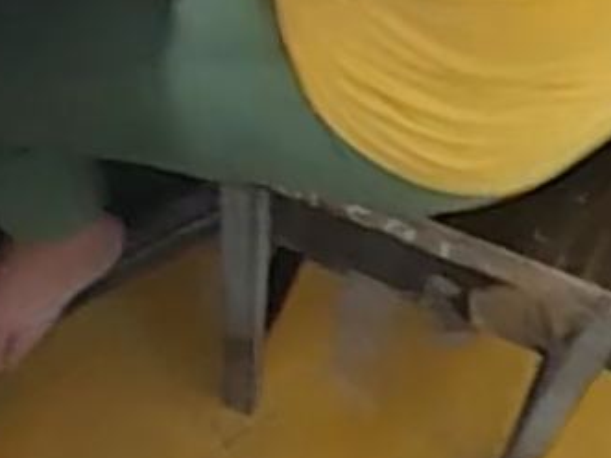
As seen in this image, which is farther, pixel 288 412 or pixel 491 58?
pixel 288 412

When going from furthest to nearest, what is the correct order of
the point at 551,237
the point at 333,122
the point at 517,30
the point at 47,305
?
the point at 47,305 → the point at 551,237 → the point at 333,122 → the point at 517,30

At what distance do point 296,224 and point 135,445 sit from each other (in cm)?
37.9

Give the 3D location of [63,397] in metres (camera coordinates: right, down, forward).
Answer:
(-0.227, 0.158, 1.268)

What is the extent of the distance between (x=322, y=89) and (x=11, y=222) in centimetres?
42.6

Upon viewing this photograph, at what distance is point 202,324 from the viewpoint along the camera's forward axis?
129.8 centimetres

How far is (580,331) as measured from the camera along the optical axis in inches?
35.96

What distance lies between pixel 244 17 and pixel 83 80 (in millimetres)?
125

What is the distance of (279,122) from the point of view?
2.649ft

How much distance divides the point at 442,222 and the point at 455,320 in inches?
7.28

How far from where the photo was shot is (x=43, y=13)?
0.909 m

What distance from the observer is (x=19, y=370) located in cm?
126.0

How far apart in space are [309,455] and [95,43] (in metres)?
0.545

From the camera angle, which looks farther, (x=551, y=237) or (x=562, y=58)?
(x=551, y=237)

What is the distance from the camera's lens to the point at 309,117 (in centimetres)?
79.6

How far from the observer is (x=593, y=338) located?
2.971 feet

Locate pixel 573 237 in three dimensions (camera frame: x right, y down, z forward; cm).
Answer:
(17.5, 0.5, 89.5)

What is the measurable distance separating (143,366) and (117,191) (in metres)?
0.169

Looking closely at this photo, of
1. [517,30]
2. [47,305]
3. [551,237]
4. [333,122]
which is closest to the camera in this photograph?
[517,30]

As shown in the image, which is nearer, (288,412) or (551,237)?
(551,237)

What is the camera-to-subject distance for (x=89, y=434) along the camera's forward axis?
4.150ft

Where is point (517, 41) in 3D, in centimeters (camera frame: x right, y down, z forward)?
(10.4, -9.2, 67.1)

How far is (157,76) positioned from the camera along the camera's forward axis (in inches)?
32.14
